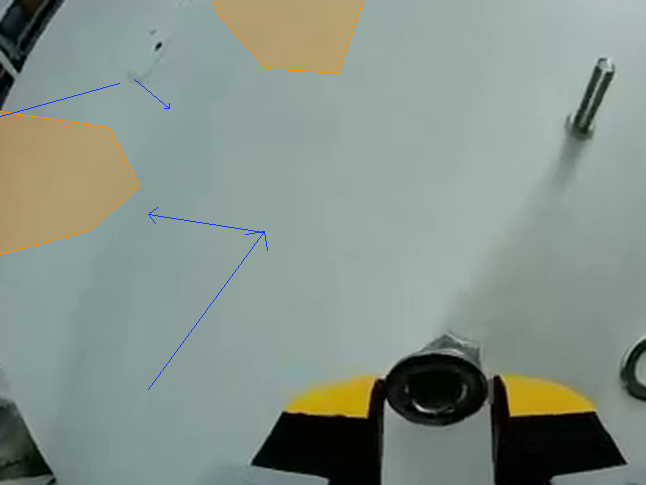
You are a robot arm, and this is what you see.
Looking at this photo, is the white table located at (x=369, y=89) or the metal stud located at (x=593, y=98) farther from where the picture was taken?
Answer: white table
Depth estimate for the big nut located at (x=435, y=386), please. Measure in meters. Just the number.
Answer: 0.127
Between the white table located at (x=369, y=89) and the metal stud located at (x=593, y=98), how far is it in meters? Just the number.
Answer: 0.137
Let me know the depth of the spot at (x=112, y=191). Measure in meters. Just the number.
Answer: 0.319
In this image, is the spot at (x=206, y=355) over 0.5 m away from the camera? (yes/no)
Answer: no
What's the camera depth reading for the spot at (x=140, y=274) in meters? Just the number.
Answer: 0.283
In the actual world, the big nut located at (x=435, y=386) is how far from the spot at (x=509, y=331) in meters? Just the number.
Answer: 0.073
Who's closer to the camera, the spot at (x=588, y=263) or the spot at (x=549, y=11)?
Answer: spot at (x=588, y=263)
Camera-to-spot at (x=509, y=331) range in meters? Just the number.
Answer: 0.175
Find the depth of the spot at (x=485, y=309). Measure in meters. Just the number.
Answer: 0.182
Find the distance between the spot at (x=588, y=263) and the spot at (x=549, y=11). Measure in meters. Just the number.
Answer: 0.173
